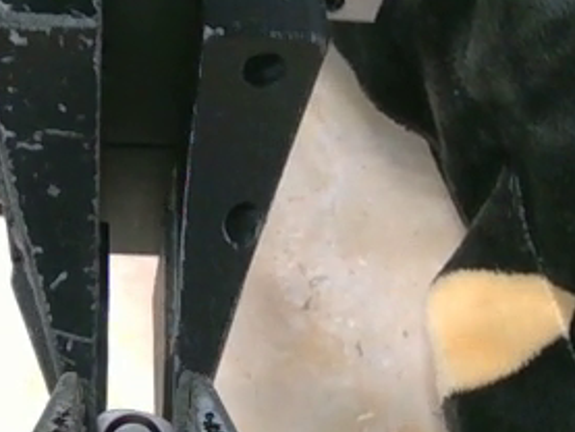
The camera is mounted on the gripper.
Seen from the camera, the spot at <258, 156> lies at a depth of 17 centimeters.
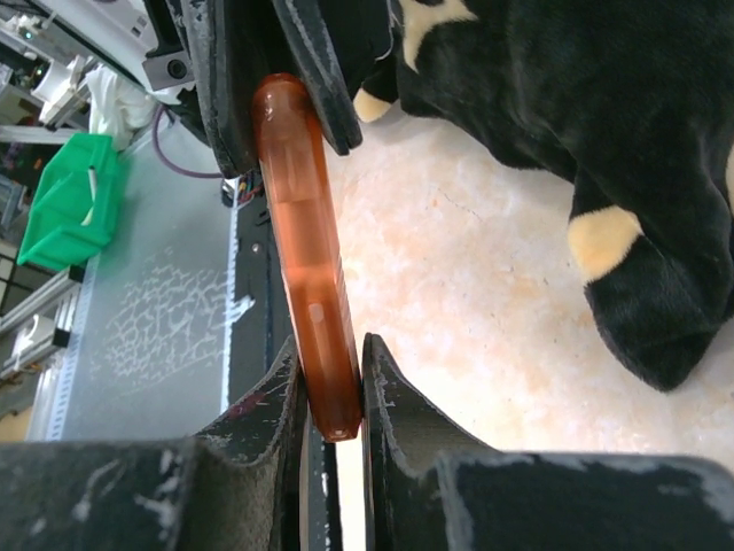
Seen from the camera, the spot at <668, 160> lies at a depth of 22 centimeters.
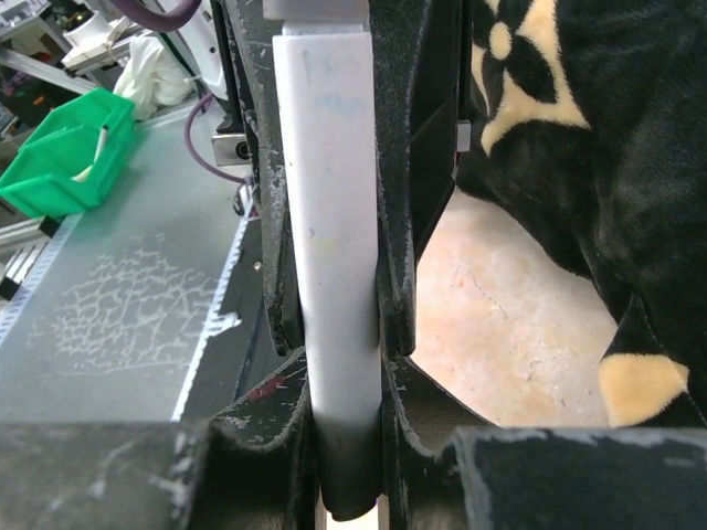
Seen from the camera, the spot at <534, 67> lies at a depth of 28 centimeters.
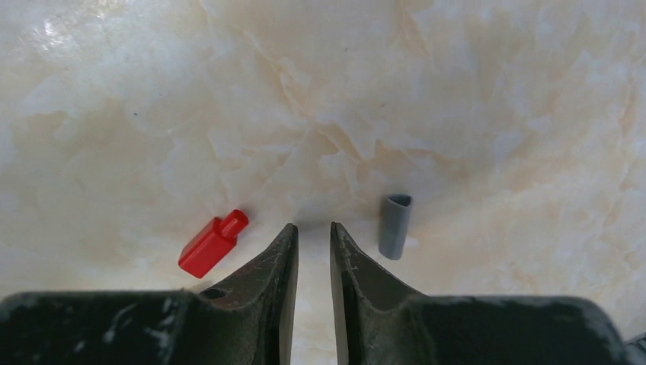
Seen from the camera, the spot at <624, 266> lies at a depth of 20 centimeters.
